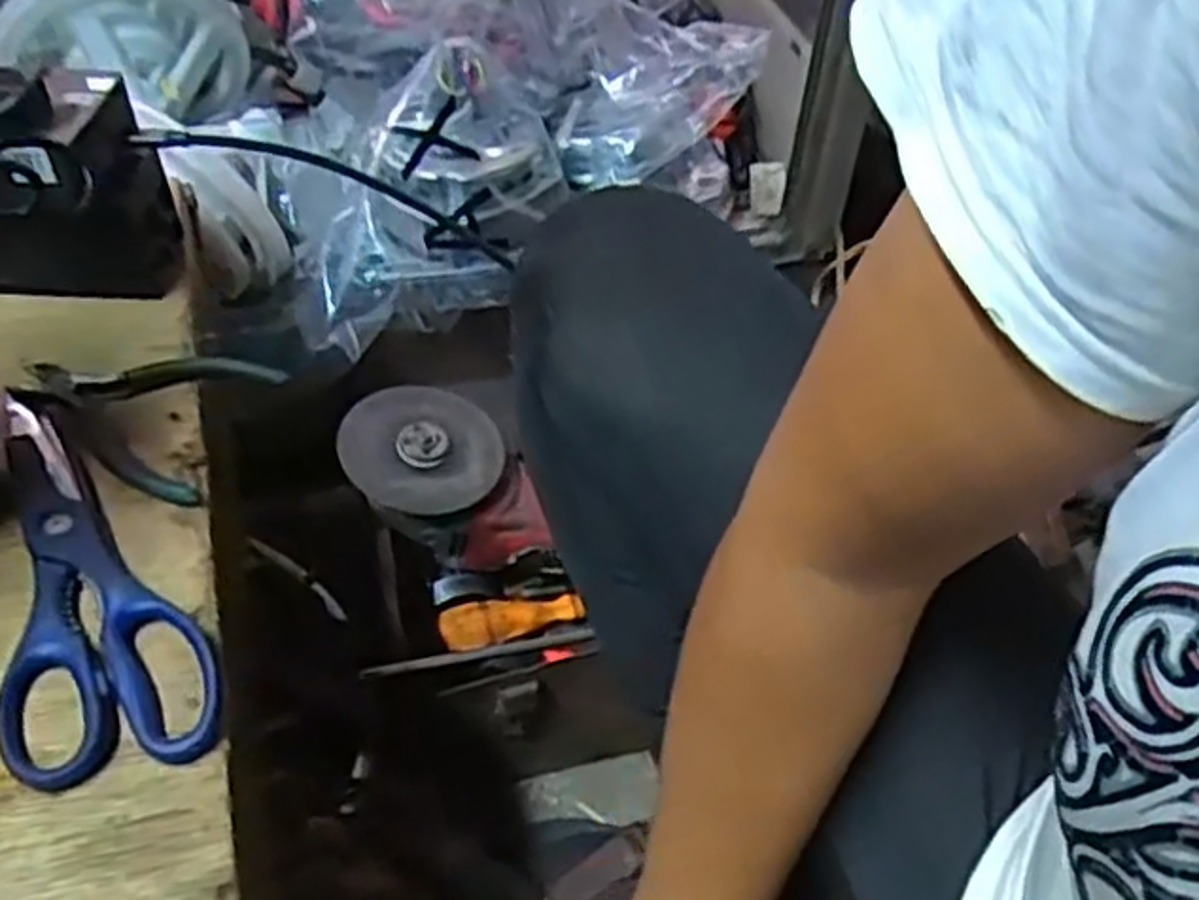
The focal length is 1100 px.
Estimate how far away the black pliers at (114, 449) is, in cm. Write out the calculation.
Edge pixels: (29, 373), (288, 375)
True size across the line of sight ≈ 11.6 cm
Size in pixels = √((288 - 29)² + (375 - 373)²) = 259 px
Depth = focal length · true size / size in pixels = 1100 · 11.6 / 259 = 49.3 cm
